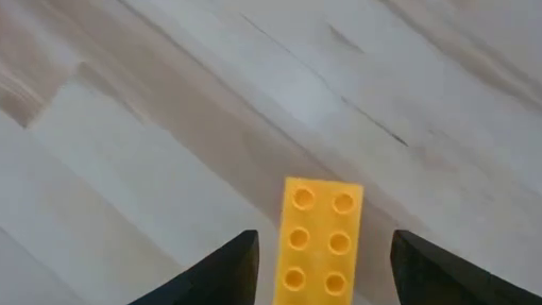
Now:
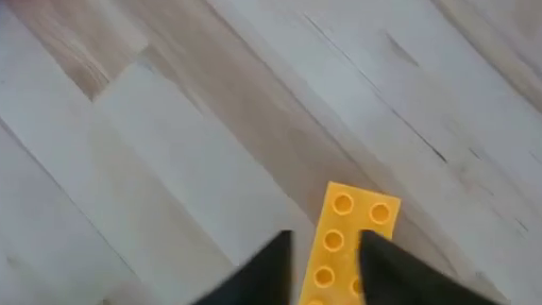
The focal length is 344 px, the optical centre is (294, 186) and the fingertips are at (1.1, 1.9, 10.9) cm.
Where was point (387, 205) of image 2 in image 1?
[350, 194]
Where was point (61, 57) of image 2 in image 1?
out of view
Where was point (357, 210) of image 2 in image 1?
[319, 203]
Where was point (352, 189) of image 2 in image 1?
[311, 182]
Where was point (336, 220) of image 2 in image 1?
[299, 216]
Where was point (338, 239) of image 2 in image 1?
[304, 236]
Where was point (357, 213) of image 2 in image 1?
[320, 205]
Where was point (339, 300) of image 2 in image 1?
[314, 301]
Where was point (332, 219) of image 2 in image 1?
[294, 215]
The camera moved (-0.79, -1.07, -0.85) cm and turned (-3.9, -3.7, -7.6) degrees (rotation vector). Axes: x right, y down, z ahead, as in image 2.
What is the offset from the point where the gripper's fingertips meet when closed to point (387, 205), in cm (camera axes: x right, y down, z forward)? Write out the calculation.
In image 1: (350, 194)
Lens distortion: small
With the camera's turn undone = (350, 194) rotated by (3.9, 3.7, 7.6) degrees = (373, 180)
Parallax in y = 180 - 205 = -25 px
Pixels from centre = 180 - 186 = -6 px
Depth = (focal length × move down - pixels from centre × move ahead) / parallax = (344 × (-1.07) - (-6) × (-0.85)) / (-25) = (-368.08 - 5.1) / (-25) = -373.18 / (-25) = 14.9 cm
Right of the camera = (x - centre x) × depth / focal length = (387 - 294) × 14.9 / 344 = 4.0 cm
Down from the camera = (y - centre y) × depth / focal length = (205 - 186) × 14.9 / 344 = 0.8 cm
Offset = (right, down, depth) - fingertips = (4.0, 0.8, 14.9) - (1.1, 1.9, 10.9) = (2.9, -1.1, 4.0) cm
Is that point where the fingertips would close? no
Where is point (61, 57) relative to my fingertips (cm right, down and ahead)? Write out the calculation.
In image 1: out of view, so can't triangulate
Estimated depth ≈ 18.0 cm
Right of the camera ≈ -12.4 cm
Down from the camera ≈ -6.8 cm
Offset = (right, down, depth) - fingertips = (-12.4, -6.8, 18.0) - (1.1, 1.9, 10.9) = (-13.5, -8.7, 7.1) cm
Is that point where the fingertips would close? no
